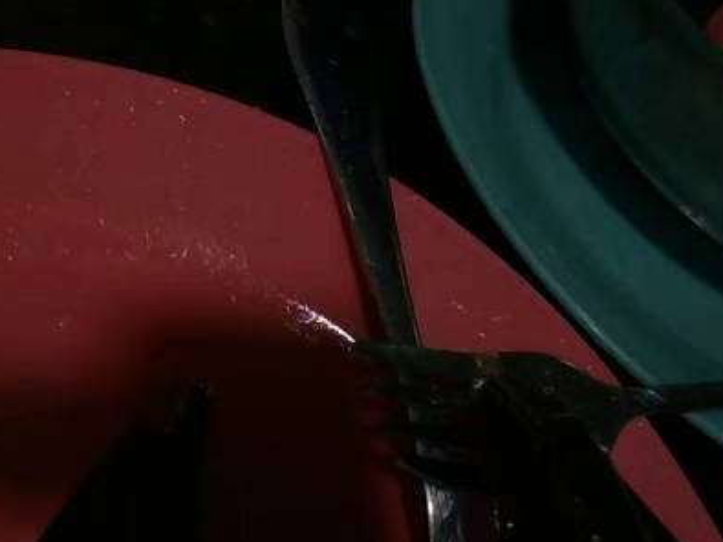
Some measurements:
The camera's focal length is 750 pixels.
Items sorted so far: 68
Q: How far is it from the point at x=359, y=200 over to the spot at pixel x=370, y=308? (Unit: cm) Roughly is fine.
A: 2
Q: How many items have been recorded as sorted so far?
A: 68 items
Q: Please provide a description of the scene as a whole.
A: A large red surface with a curved edge, marked with small pale specks, fills much of the view. A fork crosses a long metal utensil on top of it, and teal round dishware is visible at the upper right. The dark shapes of the gripper appear along the bottom, and much of the scene is in shadow.
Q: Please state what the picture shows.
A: The picture shows a fork and another long metal utensil over a red, round-edged, plate-like surface, with teal round dishware beside it.
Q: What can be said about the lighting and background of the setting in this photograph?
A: The setting is dimly lit, and the background behind the objects is almost black.
Q: dist the spot at pixel x=619, y=99 to the spot at pixel x=383, y=191? (Unit: cm) Roughly is fine.
A: 8
